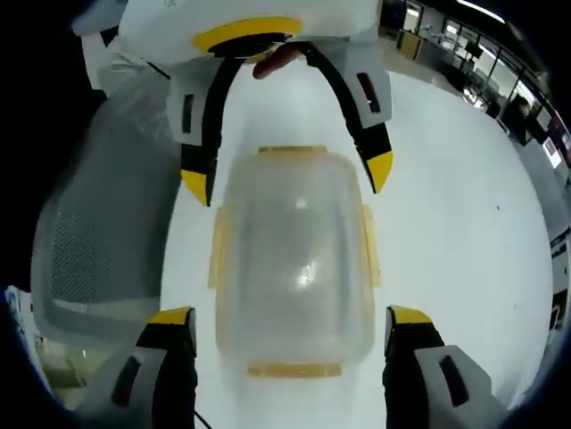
Query: Depth of the spot at pixel (x=254, y=175) from the viewer?
Result: 0.244 m
Query: Where along the depth axis is the spot at pixel (x=252, y=289), counting from the camera?
Result: 0.189 m
Query: Quick one: depth of the spot at pixel (x=403, y=199)?
Result: 0.220 m
Query: depth of the spot at pixel (x=407, y=135)
Result: 0.271 m
